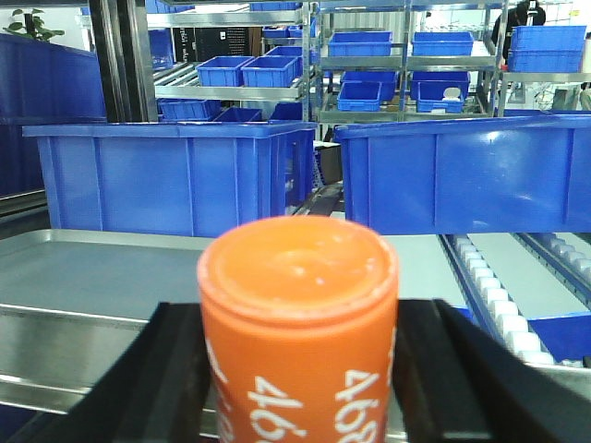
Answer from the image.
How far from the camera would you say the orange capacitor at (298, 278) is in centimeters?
~9.1 centimetres
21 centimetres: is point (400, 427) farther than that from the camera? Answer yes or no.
Yes
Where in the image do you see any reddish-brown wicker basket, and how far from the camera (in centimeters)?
This photo doesn't show any reddish-brown wicker basket.
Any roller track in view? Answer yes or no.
Yes
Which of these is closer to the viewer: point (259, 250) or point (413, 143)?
Point (259, 250)
